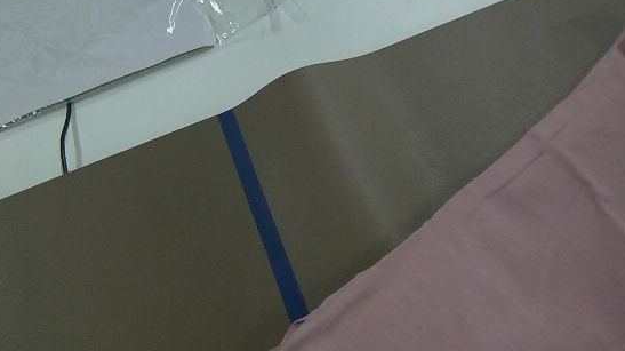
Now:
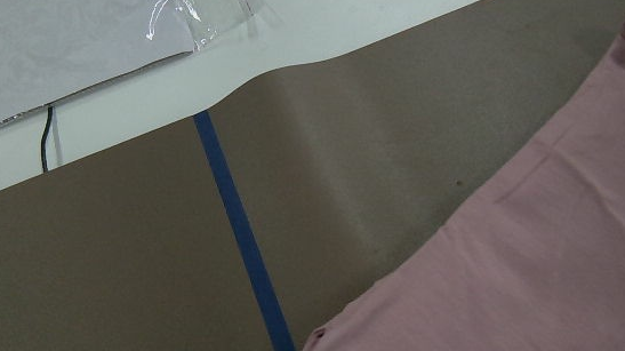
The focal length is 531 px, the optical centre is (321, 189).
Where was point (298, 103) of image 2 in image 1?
[327, 103]
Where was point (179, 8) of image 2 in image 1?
[200, 1]
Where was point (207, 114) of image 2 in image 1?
[232, 114]
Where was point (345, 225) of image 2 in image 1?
[378, 233]
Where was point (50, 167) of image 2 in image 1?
[70, 167]
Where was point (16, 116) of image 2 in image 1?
[35, 111]
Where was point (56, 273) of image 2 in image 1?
[78, 279]
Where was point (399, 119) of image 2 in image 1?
[434, 120]
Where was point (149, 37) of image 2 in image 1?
[169, 30]
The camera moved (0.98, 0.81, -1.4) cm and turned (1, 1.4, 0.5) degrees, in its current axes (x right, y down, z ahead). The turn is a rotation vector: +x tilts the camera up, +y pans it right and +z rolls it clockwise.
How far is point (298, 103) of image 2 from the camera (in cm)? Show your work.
In image 1: (327, 103)
Lens distortion: small
Without the rotation = (327, 103) rotated by (-1, -1.4, -0.5) degrees = (313, 112)
Disparity in x = 313 - 298 = 15 px
Pixels from centre = 313 - 321 = -8 px
Depth = (focal length * move right - pixels from centre * move ahead) / disparity = (531 * 0.98 - (-8) * (-1.4)) / 15 = (520.38 - 11.2) / 15 = 509.18 / 15 = 33.9 cm
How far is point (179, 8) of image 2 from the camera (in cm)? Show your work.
In image 1: (200, 1)
Lens distortion: small
Without the rotation = (200, 1) rotated by (-1, -1.4, -0.5) degrees = (185, 11)
Disparity in x = 185 - 179 = 6 px, too small to triangulate
Depth by eye: about 54.0 cm
